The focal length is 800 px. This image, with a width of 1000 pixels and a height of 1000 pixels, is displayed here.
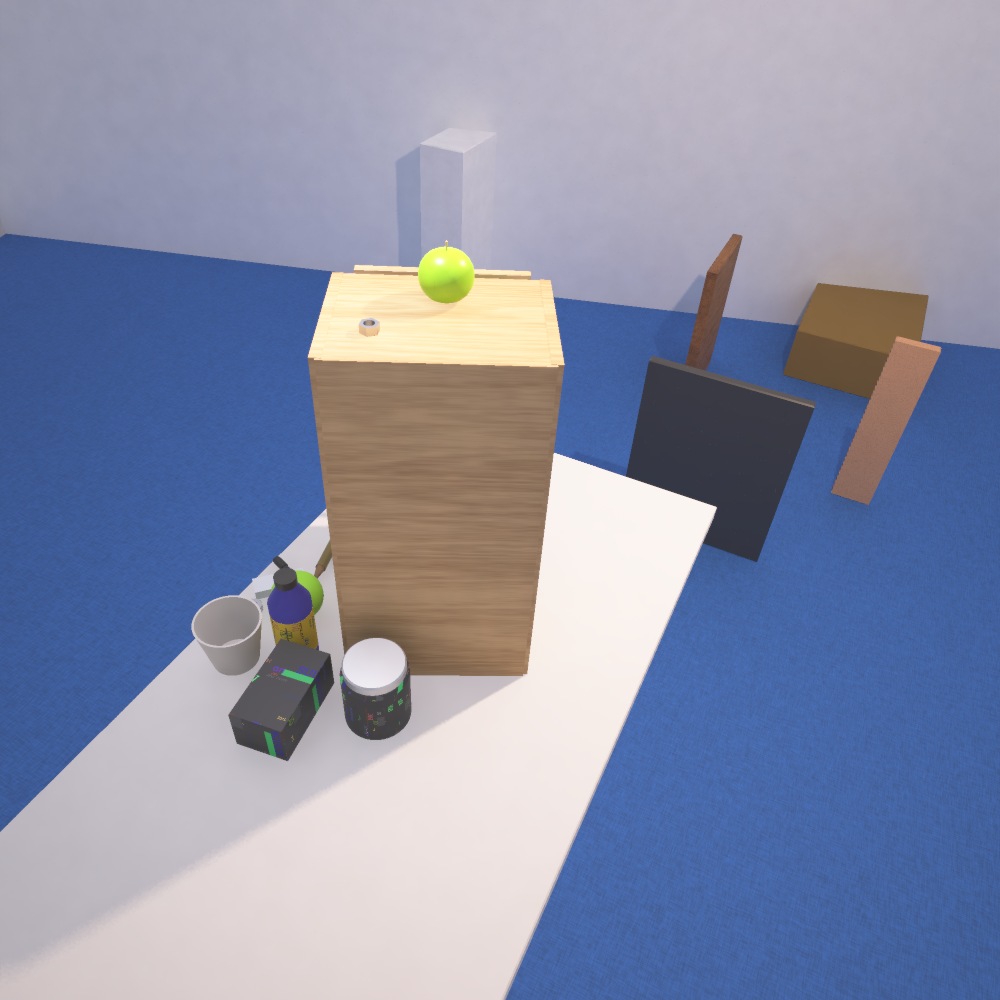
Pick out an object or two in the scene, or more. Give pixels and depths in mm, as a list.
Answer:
- nut [369, 327]: 820 mm
- cup [229, 629]: 1141 mm

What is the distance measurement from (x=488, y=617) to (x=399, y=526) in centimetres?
19.5

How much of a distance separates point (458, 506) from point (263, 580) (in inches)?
17.81

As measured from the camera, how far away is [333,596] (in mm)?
1228

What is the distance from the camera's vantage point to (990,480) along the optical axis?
2970mm

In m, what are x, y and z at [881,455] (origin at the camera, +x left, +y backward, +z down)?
(-1.279, -2.694, -0.149)

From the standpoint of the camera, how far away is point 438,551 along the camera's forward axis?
966 mm

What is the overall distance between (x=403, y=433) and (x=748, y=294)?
3.269m

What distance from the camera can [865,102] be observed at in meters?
3.156

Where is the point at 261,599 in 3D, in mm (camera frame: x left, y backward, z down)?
(361, -1216, 151)

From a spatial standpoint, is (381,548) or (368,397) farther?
(381,548)

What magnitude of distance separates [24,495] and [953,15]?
3.678m

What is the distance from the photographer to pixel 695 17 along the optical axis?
120.30 inches

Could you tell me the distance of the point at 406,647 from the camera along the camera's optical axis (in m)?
1.085

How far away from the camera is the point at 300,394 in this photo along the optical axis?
10.372ft

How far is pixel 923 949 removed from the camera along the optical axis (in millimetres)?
1721

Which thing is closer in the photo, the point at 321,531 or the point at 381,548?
the point at 381,548

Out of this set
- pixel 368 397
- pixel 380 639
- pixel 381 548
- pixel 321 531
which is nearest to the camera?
pixel 368 397
